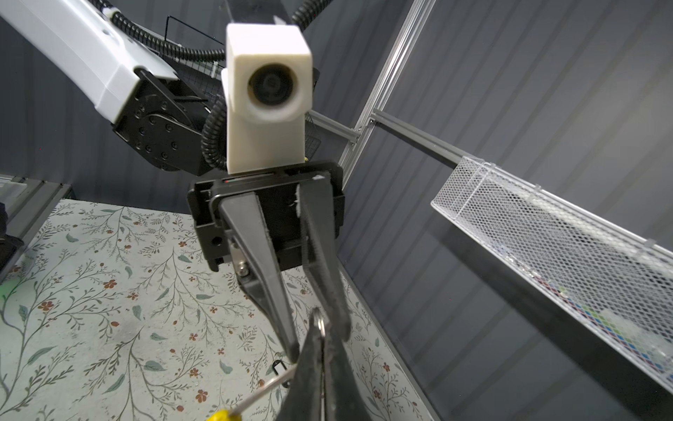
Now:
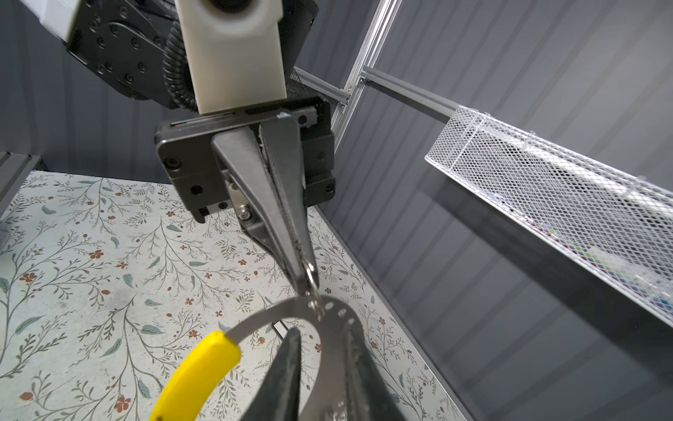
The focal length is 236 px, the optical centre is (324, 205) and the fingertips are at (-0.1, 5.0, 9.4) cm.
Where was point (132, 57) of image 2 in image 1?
[166, 138]
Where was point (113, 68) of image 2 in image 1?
[151, 150]
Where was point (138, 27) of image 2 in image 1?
[173, 115]
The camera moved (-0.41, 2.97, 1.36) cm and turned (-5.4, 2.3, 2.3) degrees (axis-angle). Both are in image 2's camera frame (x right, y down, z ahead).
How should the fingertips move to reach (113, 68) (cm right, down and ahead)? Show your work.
Match in image 1: (151, 150)
Lens distortion: small, but non-square pixels can throw off triangulation
Depth by eye ≈ 17.6 cm
Right of the camera ≈ -15.7 cm
Down from the camera ≈ -9.6 cm
From the fingertips = (right, down, depth) - fingertips = (-15.7, -9.6, 17.6) - (-0.1, 5.0, 9.4) = (-15.6, -14.6, 8.2) cm
Between the fingers? no
